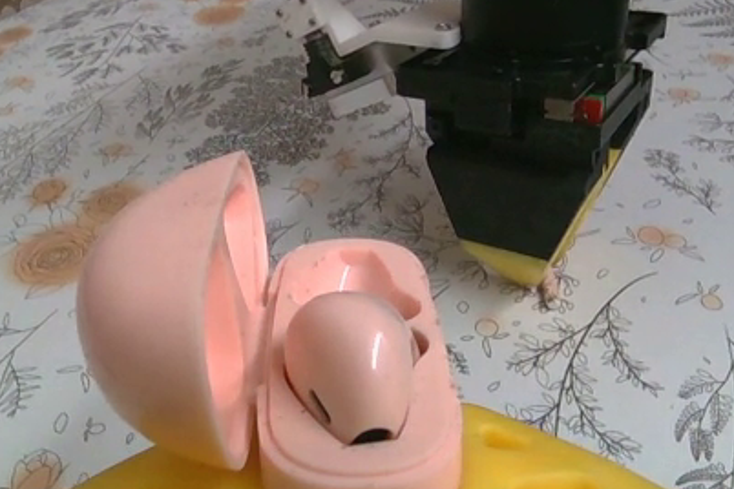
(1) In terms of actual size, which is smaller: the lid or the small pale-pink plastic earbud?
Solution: small pale-pink plastic earbud
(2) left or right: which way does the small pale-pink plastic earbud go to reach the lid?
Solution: left
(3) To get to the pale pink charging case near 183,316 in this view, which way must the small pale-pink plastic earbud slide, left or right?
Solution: left
